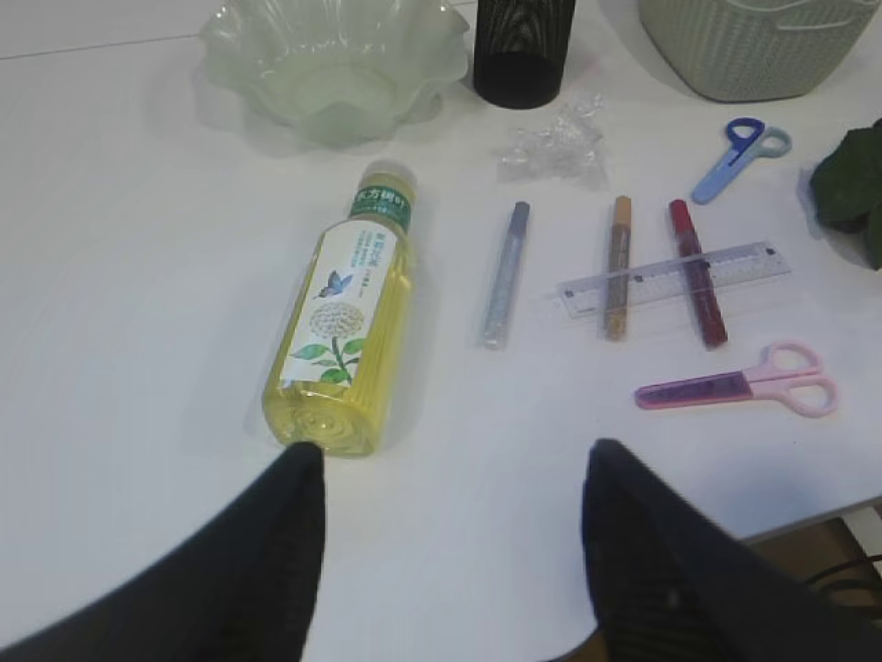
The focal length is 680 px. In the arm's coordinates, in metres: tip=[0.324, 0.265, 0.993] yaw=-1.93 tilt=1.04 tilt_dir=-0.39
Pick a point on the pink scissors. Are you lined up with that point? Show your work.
Pink scissors: pixel (764, 382)
Going straight down, the gripper lands: below the picture
Offset right in the picture ≈ 0.205 m
Offset up in the picture ≈ 0.176 m
Picture right, in the arm's axes = (cos(yaw), sin(yaw)) = (cos(-1.93), sin(-1.93)) = (-0.352, -0.936)
Picture up, in the arm's axes = (-sin(yaw), cos(yaw)) = (0.936, -0.352)
Move = offset right × picture right + offset up × picture up = 0.205 × (-0.352, -0.936) + 0.176 × (0.936, -0.352) = (0.093, -0.254) m
Target = tip + move = (0.324, 0.265) + (0.093, -0.254) = (0.417, 0.011) m
Length of the move = √(0.093² + (-0.254)²) = 0.270 m
Lined up (within 0.02 m)? 0.270 ≥ 0.02, so no
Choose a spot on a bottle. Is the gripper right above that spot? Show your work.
Bottle: pixel (332, 375)
Going straight down, the gripper lands: below the picture
Offset right in the picture ≈ -0.050 m
Offset up in the picture ≈ 0.138 m
Picture right, in the arm's axes = (cos(yaw), sin(yaw)) = (cos(-1.93), sin(-1.93)) = (-0.352, -0.936)
Picture up, in the arm's axes = (-sin(yaw), cos(yaw)) = (0.936, -0.352)
Move = offset right × picture right + offset up × picture up = -0.050 × (-0.352, -0.936) + 0.138 × (0.936, -0.352) = (0.147, -0.002) m
Target = tip + move = (0.324, 0.265) + (0.147, -0.002) = (0.471, 0.263) m
Length of the move = √(0.147² + (-0.002)²) = 0.147 m
Lined up (within 0.02 m)? 0.147 ≥ 0.02, so no
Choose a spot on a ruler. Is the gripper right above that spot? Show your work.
Ruler: pixel (659, 282)
Going straight down, the gripper lands: below the picture
Offset right in the picture ≈ 0.154 m
Offset up in the picture ≈ 0.252 m
Picture right, in the arm's axes = (cos(yaw), sin(yaw)) = (cos(-1.93), sin(-1.93)) = (-0.352, -0.936)
Picture up, in the arm's axes = (-sin(yaw), cos(yaw)) = (0.936, -0.352)
Move = offset right × picture right + offset up × picture up = 0.154 × (-0.352, -0.936) + 0.252 × (0.936, -0.352) = (0.182, -0.233) m
Target = tip + move = (0.324, 0.265) + (0.182, -0.233) = (0.506, 0.032) m
Length of the move = √(0.182² + (-0.233)²) = 0.296 m
Lined up (within 0.02 m)? 0.296 ≥ 0.02, so no
